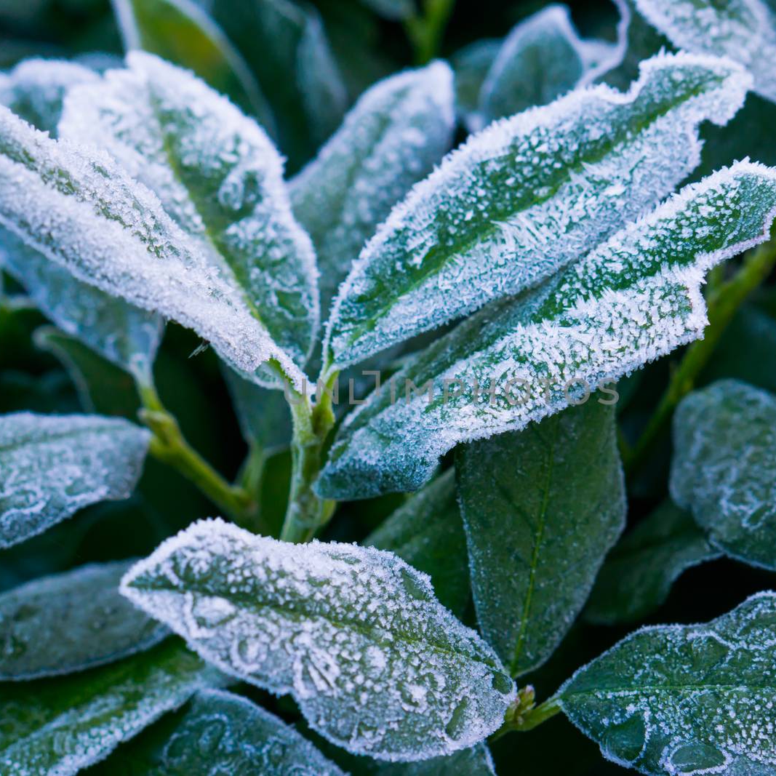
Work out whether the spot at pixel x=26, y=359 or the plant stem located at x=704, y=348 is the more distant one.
The spot at pixel x=26, y=359 is farther.

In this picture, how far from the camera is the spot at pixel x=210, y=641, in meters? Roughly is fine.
About 0.16 m from the camera.

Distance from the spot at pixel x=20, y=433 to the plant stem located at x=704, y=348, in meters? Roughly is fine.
Roughly 0.11 m.

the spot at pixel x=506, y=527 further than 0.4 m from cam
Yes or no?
no

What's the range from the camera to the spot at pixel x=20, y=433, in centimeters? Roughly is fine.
It's roughly 21 cm from the lens.

